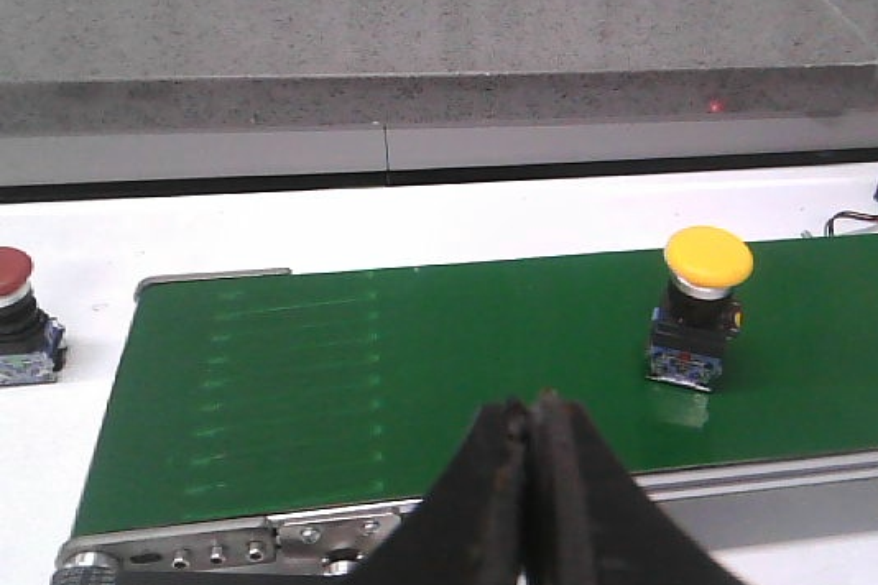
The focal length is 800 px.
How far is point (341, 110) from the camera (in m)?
0.569
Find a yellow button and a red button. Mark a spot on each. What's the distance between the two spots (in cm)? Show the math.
Yellow button: pixel (707, 257), depth ~ 35.0 cm
Red button: pixel (17, 265), depth ~ 42.4 cm
Gap across the image ~ 34.4 cm
Depth gap = 42.4 - 35.0 = 7.4 cm
Straight-line distance = sqrt(gap across the image**2 + depth gap**2) = sqrt(34.4**2 + 7.4**2) = 35.2 cm
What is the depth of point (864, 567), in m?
0.400
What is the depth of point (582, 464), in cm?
9.5
